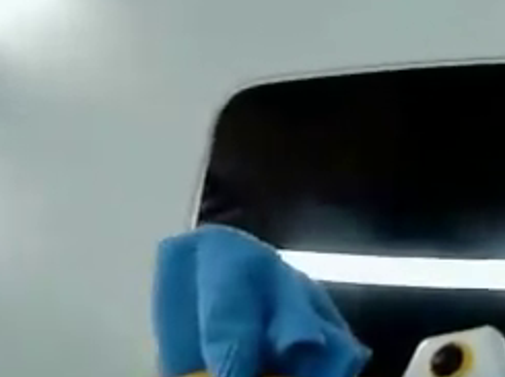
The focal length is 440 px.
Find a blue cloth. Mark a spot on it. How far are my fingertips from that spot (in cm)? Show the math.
Where the fingertips would meet: pixel (251, 358), depth ≈ 12.8 cm
Blue cloth: pixel (240, 316), depth ≈ 10.7 cm
Ahead = object depth - fingertip depth = 10.7 - 12.8 = -2.1 cm
Right of the fingertips ≈ -0.5 cm
Down from the fingertips ≈ -2.1 cm
Total distance = sqrt(ahead^2 + right^2 + down^2) = sqrt((-2.1)^2 + (-0.5)^2 + (-2.1)^2) = 3.0 cm
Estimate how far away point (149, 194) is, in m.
0.189
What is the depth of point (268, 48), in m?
0.189
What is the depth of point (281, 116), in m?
0.165
